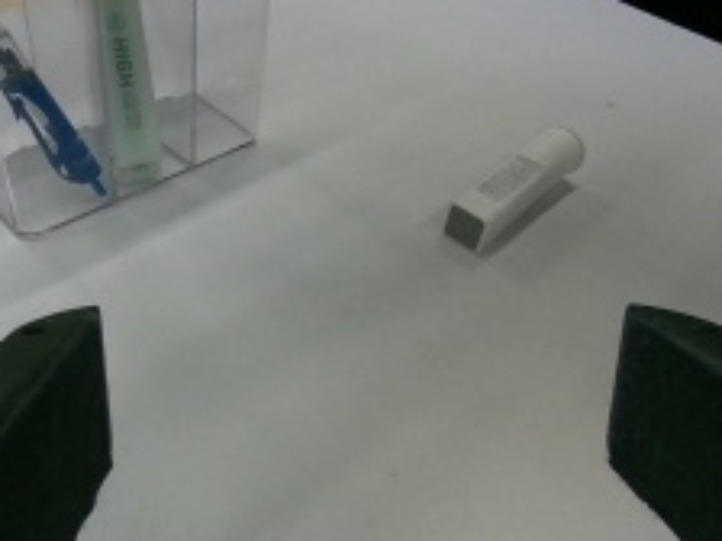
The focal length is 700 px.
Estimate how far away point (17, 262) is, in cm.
27.2
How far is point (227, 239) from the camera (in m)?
0.295
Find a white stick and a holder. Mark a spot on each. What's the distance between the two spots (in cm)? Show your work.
White stick: pixel (517, 188), depth: about 30.9 cm
Holder: pixel (220, 56), depth: about 29.4 cm
Offset in the image plane: about 14.0 cm
Depth offset = 30.9 - 29.4 = 1.5 cm
Straight-line distance = sqrt(offset in the image plane^2 + depth offset^2) = sqrt(14.0^2 + 1.5^2) = 14.1 cm
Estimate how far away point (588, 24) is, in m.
0.501
